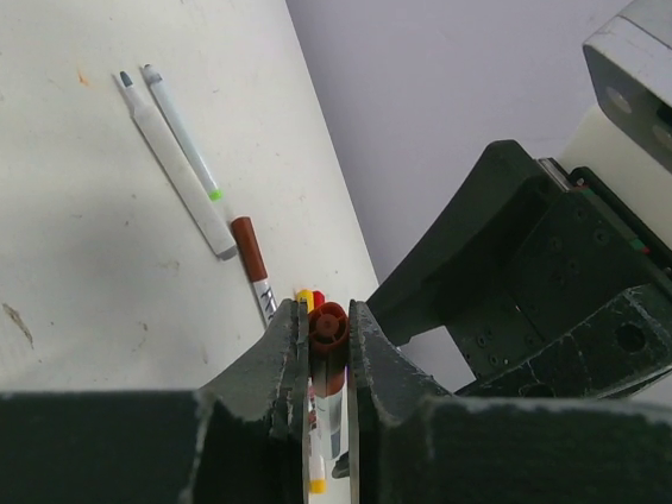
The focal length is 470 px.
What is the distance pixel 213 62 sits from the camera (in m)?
0.34

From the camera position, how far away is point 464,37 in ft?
1.90

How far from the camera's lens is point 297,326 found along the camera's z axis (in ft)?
0.38

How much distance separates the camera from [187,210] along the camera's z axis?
0.846ft

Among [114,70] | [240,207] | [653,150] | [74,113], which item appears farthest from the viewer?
[240,207]

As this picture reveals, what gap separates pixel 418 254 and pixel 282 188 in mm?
237

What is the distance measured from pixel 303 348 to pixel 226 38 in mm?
349

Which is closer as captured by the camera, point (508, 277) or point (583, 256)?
point (583, 256)

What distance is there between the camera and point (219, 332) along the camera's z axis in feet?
0.83

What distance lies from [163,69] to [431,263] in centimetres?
20.6

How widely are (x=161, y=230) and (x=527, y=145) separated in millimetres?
493

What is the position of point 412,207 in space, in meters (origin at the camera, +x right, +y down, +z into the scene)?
(0.102, -0.060, 0.631)

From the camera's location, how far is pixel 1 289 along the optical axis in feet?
0.48

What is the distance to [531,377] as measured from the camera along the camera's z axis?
146 mm

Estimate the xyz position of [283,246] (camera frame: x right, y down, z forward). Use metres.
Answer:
(-0.041, -0.004, 0.366)

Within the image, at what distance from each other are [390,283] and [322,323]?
66mm

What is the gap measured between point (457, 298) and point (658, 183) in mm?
82

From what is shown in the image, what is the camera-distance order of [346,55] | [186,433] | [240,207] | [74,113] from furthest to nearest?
[346,55], [240,207], [74,113], [186,433]

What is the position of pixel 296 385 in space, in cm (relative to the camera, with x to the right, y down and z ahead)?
(-0.7, 2.4, 8.5)

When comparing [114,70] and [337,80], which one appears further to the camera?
[337,80]

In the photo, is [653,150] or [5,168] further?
[5,168]

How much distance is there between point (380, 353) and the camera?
97 millimetres

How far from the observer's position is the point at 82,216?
0.19 m
